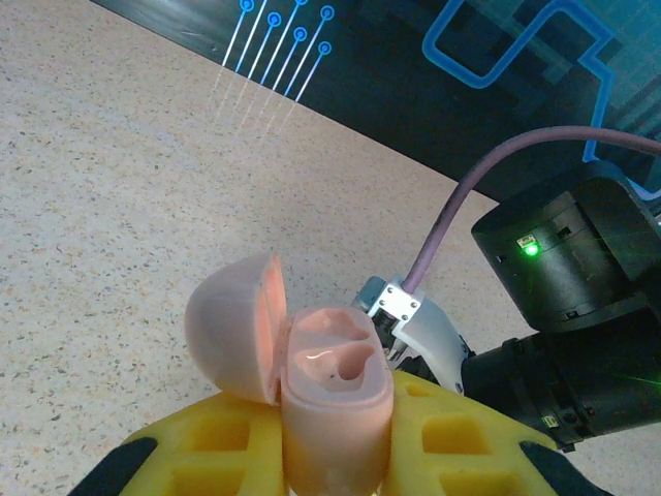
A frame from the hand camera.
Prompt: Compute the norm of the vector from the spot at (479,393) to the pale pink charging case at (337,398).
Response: 18.4 cm

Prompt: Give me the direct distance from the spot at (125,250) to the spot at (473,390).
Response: 25.5 cm

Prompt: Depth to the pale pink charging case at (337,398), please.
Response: 6.3 cm

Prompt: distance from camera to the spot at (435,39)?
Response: 53.9 cm

